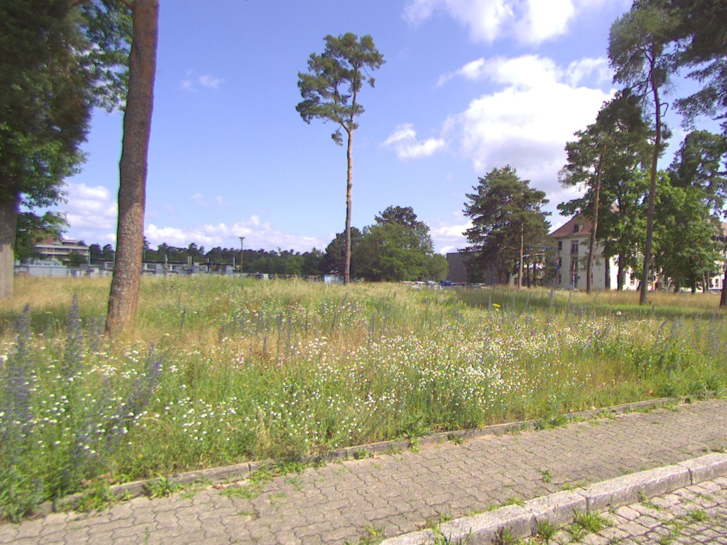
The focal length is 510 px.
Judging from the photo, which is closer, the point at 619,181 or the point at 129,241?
the point at 129,241

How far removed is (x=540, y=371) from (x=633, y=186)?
2240 inches

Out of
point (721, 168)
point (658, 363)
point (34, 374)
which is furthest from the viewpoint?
point (721, 168)

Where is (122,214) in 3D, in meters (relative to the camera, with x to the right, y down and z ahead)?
(-4.95, -1.15, 11.04)

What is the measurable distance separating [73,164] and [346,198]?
77.4 feet

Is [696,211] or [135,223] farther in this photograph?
[696,211]

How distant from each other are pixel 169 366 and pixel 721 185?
300 ft

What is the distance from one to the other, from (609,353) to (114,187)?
9.93 metres

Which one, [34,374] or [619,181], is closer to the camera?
[34,374]

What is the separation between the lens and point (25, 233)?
2295 centimetres

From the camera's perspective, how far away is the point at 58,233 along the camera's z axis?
23829mm

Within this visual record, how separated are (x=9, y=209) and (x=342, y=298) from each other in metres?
15.5

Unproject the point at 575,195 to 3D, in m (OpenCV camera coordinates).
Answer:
(24.95, -8.73, 58.27)

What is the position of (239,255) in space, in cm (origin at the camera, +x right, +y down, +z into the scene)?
(-1210, -163, 5156)

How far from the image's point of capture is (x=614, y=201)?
216 ft

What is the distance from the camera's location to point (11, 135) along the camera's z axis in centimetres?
2111

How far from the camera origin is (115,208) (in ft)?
36.2

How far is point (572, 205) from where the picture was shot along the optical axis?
59.0 meters

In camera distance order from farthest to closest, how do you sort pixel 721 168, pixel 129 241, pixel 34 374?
pixel 721 168 > pixel 129 241 > pixel 34 374

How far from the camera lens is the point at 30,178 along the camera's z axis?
21.5 meters

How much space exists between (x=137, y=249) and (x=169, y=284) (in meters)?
16.1

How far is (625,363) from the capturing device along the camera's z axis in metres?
6.64

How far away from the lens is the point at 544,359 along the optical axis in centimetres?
613
